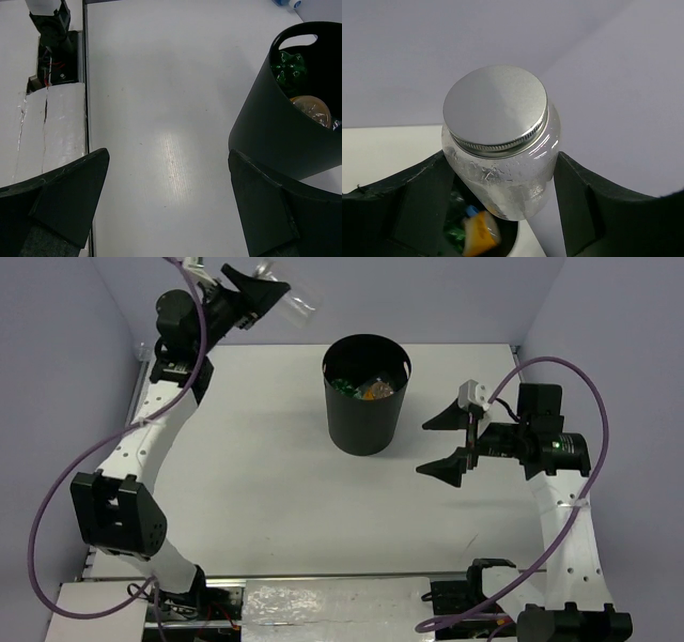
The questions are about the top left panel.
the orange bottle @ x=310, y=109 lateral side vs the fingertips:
right
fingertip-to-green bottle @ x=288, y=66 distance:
26.4 cm
